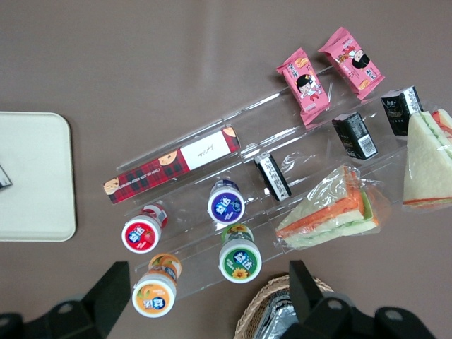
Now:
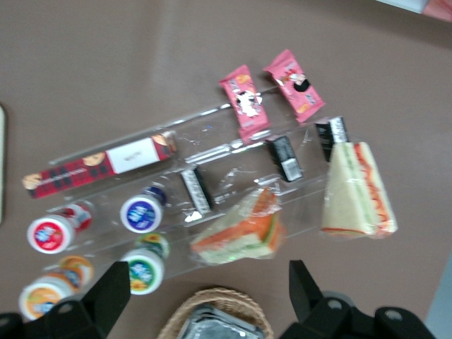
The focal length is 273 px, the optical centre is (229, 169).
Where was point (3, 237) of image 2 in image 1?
[79, 245]
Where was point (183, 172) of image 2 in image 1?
[259, 161]
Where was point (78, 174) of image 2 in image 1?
[153, 175]
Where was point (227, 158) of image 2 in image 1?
[286, 145]
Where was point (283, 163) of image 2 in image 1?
[358, 140]
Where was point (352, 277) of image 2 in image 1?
[422, 251]
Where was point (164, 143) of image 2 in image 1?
[234, 134]
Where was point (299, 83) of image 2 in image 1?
[358, 59]
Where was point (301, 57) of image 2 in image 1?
[353, 33]
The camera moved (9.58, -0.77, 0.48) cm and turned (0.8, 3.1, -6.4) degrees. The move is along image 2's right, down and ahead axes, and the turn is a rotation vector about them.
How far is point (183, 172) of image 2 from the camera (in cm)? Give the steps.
Match in image 1: (259, 161)
Lens distortion: small
Corrected for the turn = (259, 161) rotated by (-0.8, -3.1, 6.4) degrees = (245, 167)
Shift in x = 245 − 183 = 62 px
Pixels from centre = 245 − 229 = 16 px
Depth = (focal length × move right − pixels from centre × move ahead) ÷ shift = (273 × 9.58 − 16 × 0.48) ÷ 62 = (2615.34 − 7.68) ÷ 62 = 2607.66 ÷ 62 = 42.1 cm
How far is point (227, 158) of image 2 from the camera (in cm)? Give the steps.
Match in image 1: (286, 145)
Lens distortion: small
Corrected for the turn = (286, 145) rotated by (-0.8, -3.1, 6.4) degrees = (273, 155)
Shift in x = 273 − 227 = 46 px
Pixels from centre = 273 − 229 = 44 px
Depth = (focal length × move right − pixels from centre × move ahead) ÷ shift = (273 × 9.58 − 44 × 0.48) ÷ 46 = (2615.34 − 21.12) ÷ 46 = 2594.22 ÷ 46 = 56.4 cm
